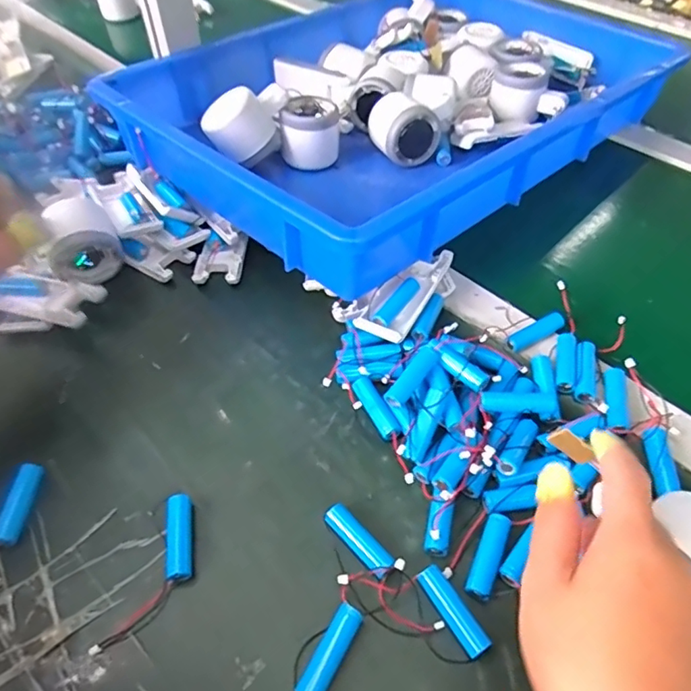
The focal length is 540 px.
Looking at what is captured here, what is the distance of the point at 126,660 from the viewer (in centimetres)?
29.8

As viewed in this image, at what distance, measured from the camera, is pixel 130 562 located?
33.0 cm

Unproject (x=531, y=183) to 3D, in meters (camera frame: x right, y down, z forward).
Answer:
(0.172, -0.150, 0.497)

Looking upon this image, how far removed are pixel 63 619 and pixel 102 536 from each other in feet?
0.160

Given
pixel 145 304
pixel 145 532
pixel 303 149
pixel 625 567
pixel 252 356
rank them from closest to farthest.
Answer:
pixel 625 567
pixel 145 532
pixel 252 356
pixel 145 304
pixel 303 149

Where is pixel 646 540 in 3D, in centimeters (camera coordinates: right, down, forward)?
(12.6, 8.2, 22.5)

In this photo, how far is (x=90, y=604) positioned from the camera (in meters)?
0.314

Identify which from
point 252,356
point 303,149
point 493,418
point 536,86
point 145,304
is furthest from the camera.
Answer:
point 536,86

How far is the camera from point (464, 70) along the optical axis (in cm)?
60.9

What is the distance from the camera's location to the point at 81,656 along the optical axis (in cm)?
29.7

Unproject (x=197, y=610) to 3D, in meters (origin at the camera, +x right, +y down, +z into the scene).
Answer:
(-0.086, 0.154, 0.313)

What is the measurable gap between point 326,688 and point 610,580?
0.160 metres

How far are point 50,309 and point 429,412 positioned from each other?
31.4 cm

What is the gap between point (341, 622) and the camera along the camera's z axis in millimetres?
297

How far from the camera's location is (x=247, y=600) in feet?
1.038

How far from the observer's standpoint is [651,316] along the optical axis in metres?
0.455

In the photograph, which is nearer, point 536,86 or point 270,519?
point 270,519

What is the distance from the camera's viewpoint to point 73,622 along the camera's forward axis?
1.010ft

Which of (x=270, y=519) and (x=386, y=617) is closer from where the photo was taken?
(x=386, y=617)

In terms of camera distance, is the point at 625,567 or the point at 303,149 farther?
the point at 303,149

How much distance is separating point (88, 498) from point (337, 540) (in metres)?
0.167

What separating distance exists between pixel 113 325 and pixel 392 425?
0.257 metres

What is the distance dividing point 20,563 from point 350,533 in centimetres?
20.3
